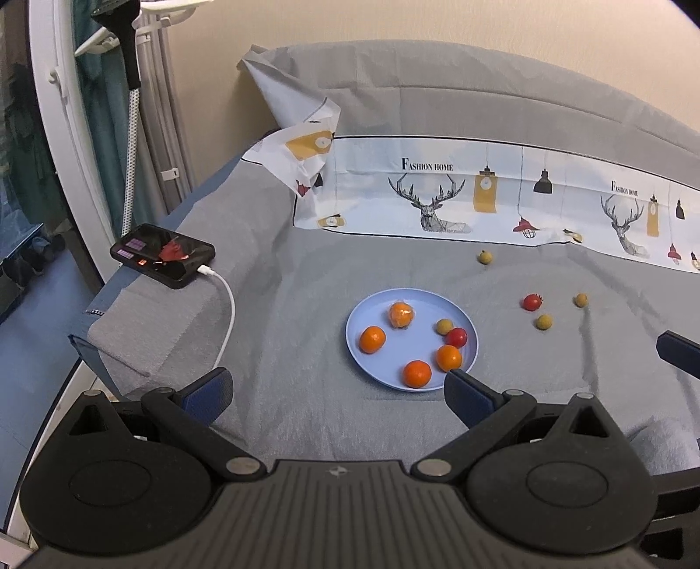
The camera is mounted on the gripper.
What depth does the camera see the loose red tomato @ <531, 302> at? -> 19.9 inches
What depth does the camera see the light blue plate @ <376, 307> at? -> 20.3 inches
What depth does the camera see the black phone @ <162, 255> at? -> 14.2 inches
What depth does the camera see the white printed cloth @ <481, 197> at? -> 29.3 inches
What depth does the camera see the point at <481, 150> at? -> 26.9 inches
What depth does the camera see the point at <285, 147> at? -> 25.9 inches
